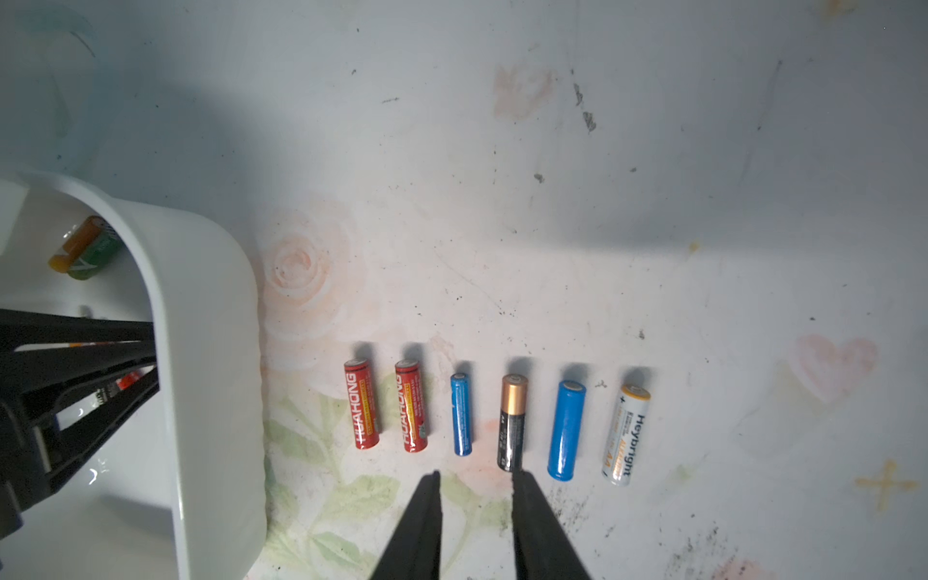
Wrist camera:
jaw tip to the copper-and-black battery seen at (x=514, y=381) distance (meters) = 0.081
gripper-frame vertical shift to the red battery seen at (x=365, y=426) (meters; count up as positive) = -0.057
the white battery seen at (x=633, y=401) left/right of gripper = right
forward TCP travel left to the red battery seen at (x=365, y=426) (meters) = 0.073
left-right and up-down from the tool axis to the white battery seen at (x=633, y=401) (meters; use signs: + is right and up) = (0.082, -0.028)
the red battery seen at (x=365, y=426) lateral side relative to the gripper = left
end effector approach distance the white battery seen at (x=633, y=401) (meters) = 0.061
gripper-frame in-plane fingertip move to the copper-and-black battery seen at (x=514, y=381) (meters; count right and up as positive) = (0.025, -0.026)
